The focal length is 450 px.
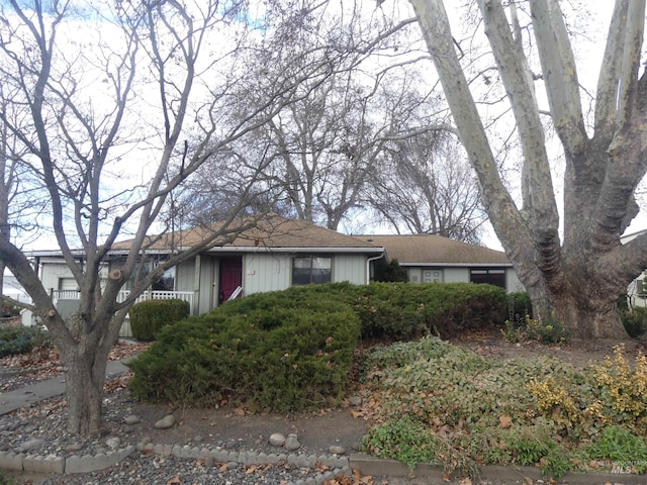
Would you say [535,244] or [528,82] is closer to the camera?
[535,244]

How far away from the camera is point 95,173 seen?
4988 mm

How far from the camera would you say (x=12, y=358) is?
8.99 meters

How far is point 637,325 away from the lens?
9.09 meters

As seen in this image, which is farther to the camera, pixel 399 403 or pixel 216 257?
pixel 216 257

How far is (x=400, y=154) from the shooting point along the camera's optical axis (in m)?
13.5

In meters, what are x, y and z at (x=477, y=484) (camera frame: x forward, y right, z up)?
(3.79, 1.30, -2.04)

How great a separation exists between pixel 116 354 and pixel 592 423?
8936 millimetres

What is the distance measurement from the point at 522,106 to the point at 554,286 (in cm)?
311

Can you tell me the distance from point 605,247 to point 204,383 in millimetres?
6479

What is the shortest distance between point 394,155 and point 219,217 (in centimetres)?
741

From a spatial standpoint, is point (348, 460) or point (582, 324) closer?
point (348, 460)

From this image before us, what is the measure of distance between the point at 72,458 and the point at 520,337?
21.4 feet

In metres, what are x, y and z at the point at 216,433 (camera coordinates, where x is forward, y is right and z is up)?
(4.64, -1.10, -1.98)

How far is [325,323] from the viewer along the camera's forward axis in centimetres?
557

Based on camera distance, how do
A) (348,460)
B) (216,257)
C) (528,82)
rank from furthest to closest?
(216,257) → (528,82) → (348,460)

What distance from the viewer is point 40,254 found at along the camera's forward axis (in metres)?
14.4

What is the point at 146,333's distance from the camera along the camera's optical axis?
11.7 m

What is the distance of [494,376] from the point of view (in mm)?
5172

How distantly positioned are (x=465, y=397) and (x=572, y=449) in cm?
103

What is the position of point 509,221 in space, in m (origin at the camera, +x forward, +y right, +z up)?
(7.99, 3.29, 0.37)

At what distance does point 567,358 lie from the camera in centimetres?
613

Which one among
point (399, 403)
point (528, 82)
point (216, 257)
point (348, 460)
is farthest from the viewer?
point (216, 257)
